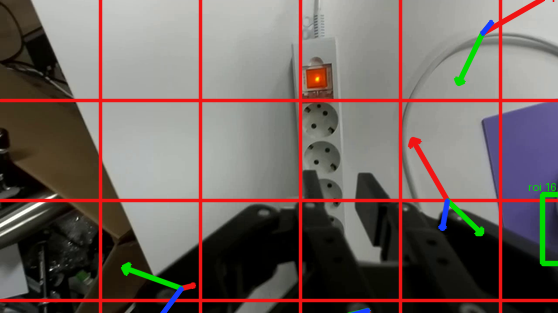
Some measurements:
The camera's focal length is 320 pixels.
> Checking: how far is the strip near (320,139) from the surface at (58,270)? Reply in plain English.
roughly 36.1 in
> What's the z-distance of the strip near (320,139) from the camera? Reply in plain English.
Roughly 13.7 in from the viewpoint.
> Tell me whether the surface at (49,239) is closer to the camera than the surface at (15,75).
yes
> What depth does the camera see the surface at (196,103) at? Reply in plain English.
Approximately 15.6 in.
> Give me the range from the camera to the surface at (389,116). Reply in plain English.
I'd say 14.5 in.
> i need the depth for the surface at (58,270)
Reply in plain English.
Approximately 35.0 in.
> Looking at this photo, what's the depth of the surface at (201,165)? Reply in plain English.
That's 16.2 in.
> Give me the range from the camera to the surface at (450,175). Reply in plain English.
Roughly 14.5 in from the viewpoint.
